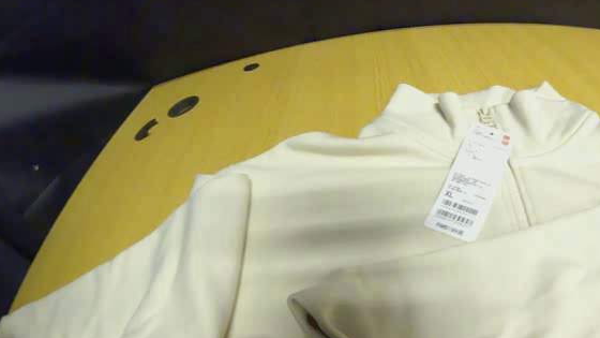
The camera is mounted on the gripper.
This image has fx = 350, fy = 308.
Operator: Which of pixel <105, 322> or pixel <431, 79> is the shorter distance from the camera?
Robot: Pixel <105, 322>
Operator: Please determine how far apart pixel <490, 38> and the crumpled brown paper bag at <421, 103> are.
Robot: Not visible
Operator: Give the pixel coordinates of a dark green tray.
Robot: Dark green tray not visible
Operator: Give a pixel on the white garment, and its distance along the optical axis in mm.
Robot: <334, 247>, 243 millimetres
